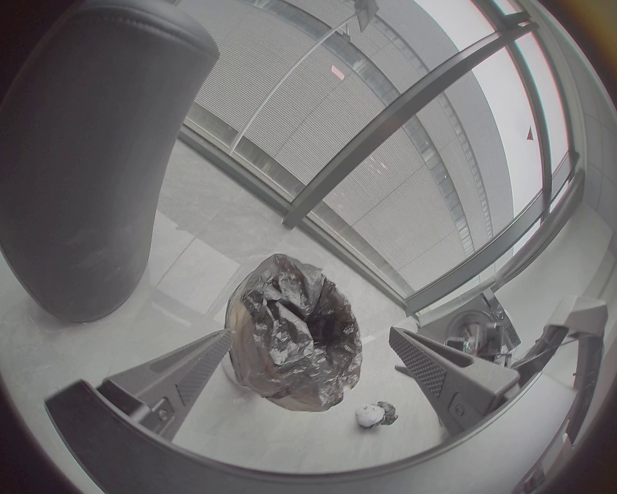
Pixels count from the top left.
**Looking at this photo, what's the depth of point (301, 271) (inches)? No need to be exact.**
11 in

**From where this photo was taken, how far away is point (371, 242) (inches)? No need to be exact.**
44 in

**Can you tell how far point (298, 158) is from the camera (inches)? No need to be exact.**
32 in

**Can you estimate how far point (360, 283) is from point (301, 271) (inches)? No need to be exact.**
38 in

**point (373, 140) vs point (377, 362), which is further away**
Point (377, 362)

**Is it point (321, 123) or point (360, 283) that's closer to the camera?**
Point (321, 123)

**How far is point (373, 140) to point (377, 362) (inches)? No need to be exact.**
42 in

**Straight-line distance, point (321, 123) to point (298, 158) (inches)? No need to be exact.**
8 in

